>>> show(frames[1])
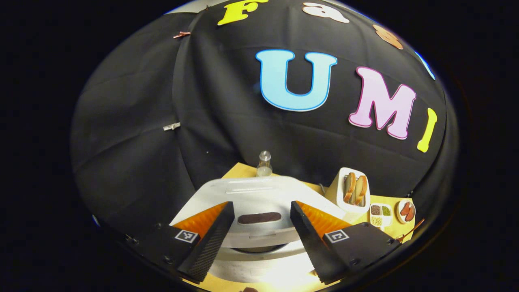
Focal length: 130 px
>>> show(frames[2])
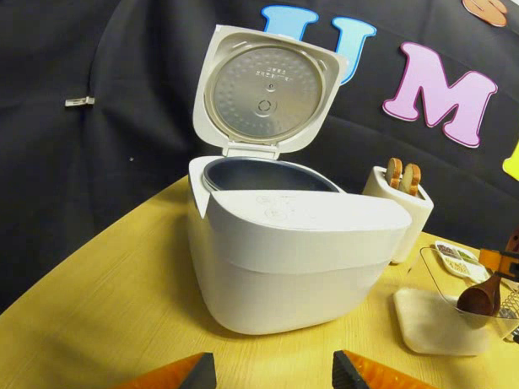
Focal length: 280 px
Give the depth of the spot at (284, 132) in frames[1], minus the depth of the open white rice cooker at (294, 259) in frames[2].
12.7 inches

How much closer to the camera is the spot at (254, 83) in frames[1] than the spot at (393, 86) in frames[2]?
6.4 inches

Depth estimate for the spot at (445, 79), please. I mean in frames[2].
approximately 23.4 inches

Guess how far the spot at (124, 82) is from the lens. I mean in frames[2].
approximately 27.6 inches

